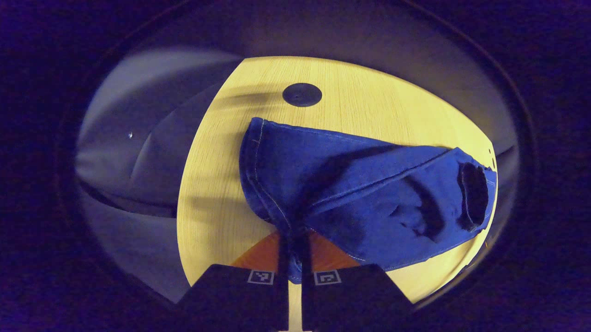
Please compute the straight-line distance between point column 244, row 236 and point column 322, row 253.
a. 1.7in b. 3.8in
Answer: b.
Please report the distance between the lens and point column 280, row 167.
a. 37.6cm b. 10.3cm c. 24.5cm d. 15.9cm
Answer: d.
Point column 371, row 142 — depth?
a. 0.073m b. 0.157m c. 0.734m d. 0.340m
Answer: b.
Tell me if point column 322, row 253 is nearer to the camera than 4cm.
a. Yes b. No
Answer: b.
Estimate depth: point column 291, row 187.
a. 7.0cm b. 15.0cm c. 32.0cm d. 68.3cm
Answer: b.
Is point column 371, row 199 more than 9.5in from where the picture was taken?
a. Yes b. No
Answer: b.
